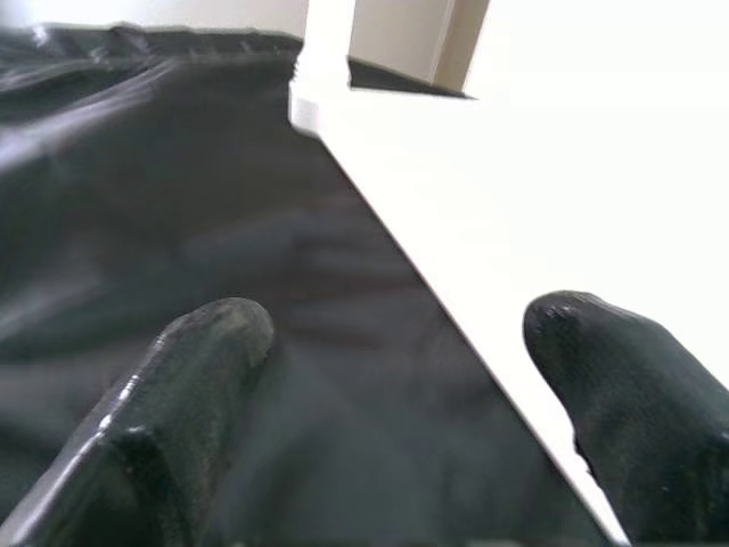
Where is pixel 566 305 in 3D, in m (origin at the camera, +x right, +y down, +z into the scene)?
(0.038, 0.007, 0.088)

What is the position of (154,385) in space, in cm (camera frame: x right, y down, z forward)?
(-3.1, 1.7, 6.7)

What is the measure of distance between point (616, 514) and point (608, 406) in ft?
0.051

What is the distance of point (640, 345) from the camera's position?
7.3 cm

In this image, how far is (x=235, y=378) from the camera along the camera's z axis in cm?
7.9

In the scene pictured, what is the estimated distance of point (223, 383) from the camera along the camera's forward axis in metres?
0.075

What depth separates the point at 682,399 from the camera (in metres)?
0.064

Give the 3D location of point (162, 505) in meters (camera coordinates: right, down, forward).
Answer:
(-0.027, 0.032, 0.062)

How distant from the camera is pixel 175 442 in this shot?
0.207 ft

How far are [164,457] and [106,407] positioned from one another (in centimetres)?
1.2

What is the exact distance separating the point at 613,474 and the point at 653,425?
0.41 inches

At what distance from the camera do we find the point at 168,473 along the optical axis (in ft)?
0.203

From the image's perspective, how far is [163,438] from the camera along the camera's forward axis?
61mm

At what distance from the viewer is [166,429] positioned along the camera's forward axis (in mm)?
62

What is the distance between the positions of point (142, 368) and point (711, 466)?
80mm

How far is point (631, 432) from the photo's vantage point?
67 millimetres

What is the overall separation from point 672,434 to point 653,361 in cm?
1.1
